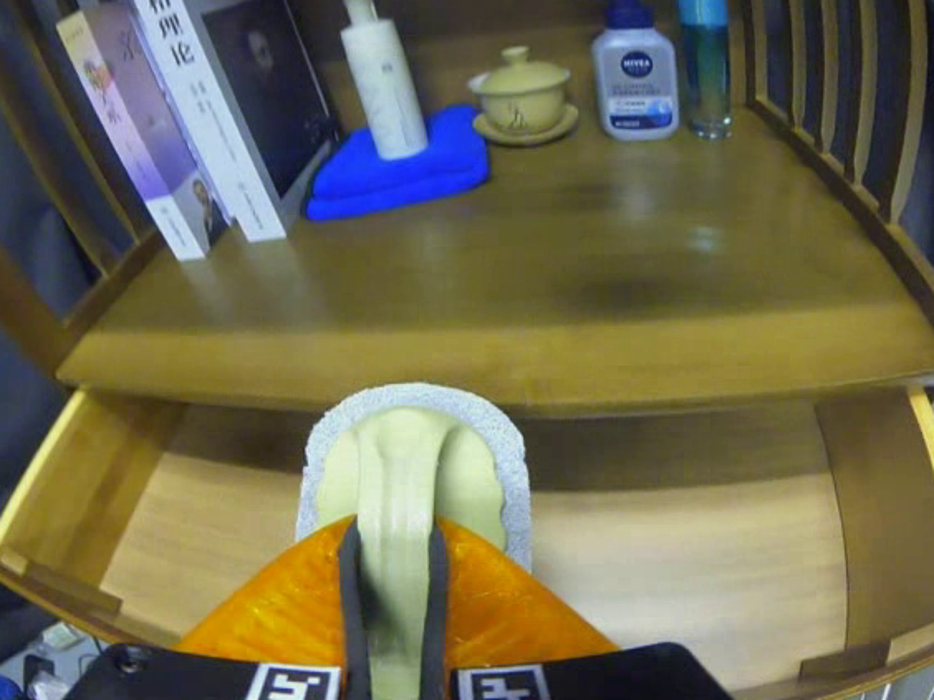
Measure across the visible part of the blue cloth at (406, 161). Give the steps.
Physical span: about 13.5 cm
Endpoints: (313, 185), (485, 142)
Span in pixels = sqrt((485 - 313)^2 + (185 - 142)^2) = 177 px
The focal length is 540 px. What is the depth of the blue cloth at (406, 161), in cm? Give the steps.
Distance = focal length * physical span / span in pixels = 540 * 13.5 / 177 = 41.2 cm
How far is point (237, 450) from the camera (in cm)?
39.4
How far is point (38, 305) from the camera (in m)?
0.319
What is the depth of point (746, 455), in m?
0.281
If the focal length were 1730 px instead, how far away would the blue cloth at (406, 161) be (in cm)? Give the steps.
Distance = focal length * physical span / span in pixels = 1730 * 13.5 / 177 = 131.9 cm
